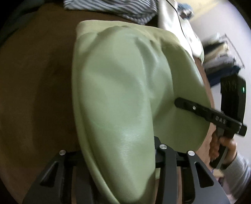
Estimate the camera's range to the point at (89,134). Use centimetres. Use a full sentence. The distance between the lens and the point at (89,134) is 5.0cm.
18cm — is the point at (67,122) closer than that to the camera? Yes
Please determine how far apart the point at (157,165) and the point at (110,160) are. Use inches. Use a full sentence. The point at (157,165) and the point at (110,160) sit about 1.5in from each other.
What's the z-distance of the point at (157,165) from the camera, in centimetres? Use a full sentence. Measured from the camera, the point at (157,165) is 5.9cm away.
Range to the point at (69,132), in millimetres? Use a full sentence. The point at (69,132) has a depth from the camera of 121mm.
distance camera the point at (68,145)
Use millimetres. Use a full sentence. Relative to the camera, the point at (68,145) sits at a depth of 114mm.
